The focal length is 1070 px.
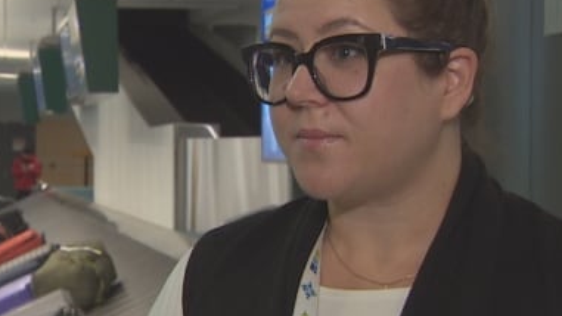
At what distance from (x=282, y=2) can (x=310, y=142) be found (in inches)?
7.4

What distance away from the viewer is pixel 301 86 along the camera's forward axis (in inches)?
50.1

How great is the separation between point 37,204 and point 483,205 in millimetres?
17206

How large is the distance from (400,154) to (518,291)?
0.21m

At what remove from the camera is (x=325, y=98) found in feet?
4.15

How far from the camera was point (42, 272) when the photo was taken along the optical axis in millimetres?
7154

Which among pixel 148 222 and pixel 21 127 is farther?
pixel 21 127

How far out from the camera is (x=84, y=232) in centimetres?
1205

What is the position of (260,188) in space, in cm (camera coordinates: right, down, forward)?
(-16, 23, 804)

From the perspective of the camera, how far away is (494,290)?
122cm

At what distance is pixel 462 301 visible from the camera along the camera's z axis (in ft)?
3.98

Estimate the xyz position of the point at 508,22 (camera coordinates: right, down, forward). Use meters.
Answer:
(1.02, -0.61, 4.91)

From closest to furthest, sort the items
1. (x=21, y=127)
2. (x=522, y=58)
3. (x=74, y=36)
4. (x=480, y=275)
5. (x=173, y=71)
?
(x=480, y=275) < (x=522, y=58) < (x=74, y=36) < (x=173, y=71) < (x=21, y=127)

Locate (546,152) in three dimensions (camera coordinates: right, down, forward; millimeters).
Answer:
(1196, -23, 4918)

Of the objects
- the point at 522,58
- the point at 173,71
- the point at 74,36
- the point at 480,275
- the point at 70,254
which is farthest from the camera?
the point at 173,71

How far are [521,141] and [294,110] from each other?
3.82 metres

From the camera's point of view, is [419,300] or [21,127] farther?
[21,127]

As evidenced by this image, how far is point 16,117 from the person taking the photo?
117 ft

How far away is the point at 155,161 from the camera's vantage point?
1267 cm

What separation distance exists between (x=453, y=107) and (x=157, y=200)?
1153 centimetres

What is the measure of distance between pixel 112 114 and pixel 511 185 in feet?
41.5

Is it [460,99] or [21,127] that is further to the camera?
[21,127]

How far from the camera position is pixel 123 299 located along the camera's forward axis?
23.4ft
